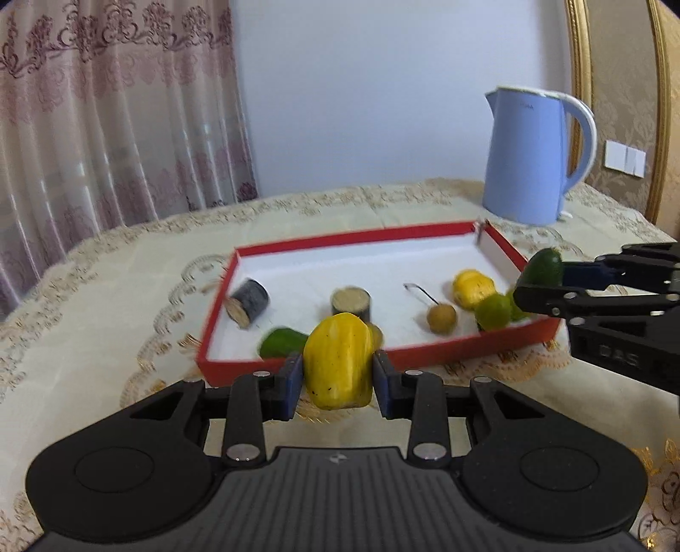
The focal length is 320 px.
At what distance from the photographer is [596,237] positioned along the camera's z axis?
412mm

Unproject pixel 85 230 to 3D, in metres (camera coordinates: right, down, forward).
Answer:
(-0.702, -0.145, 0.672)

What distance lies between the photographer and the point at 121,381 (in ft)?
0.801

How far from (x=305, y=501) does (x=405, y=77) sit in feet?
3.920

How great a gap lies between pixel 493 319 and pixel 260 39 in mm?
1301

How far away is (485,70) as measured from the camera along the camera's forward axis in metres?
0.810

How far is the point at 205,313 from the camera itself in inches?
12.89

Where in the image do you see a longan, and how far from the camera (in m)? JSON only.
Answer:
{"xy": [442, 319], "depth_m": 0.264}

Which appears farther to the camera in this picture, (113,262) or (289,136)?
(289,136)

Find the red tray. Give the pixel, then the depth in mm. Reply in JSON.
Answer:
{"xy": [446, 353], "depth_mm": 231}

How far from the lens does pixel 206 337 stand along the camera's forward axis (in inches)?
9.92

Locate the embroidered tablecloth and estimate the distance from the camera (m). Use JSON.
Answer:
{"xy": [85, 323], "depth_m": 0.321}

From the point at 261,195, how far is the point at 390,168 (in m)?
0.588

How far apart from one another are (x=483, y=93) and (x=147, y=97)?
1106 millimetres

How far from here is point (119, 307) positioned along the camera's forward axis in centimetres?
34.7

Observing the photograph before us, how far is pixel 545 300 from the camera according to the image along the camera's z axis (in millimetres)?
163

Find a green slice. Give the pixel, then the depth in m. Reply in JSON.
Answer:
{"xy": [281, 342], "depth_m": 0.237}

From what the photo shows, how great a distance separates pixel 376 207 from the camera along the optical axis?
0.543 meters

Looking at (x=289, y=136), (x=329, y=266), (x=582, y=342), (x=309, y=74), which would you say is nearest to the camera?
(x=582, y=342)

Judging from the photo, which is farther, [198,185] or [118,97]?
[198,185]

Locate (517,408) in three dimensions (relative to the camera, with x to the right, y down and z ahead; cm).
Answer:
(5.1, 3.5, 7.4)
